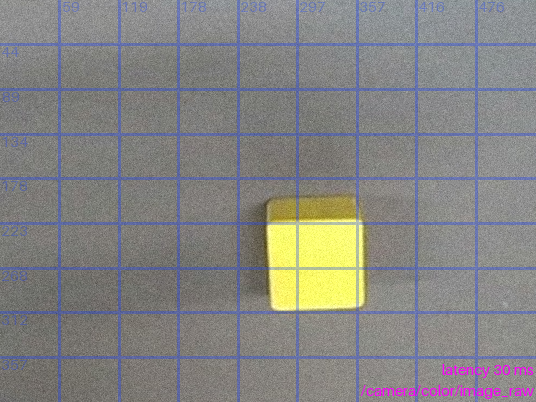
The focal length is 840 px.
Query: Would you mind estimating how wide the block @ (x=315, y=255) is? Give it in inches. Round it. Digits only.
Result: 2
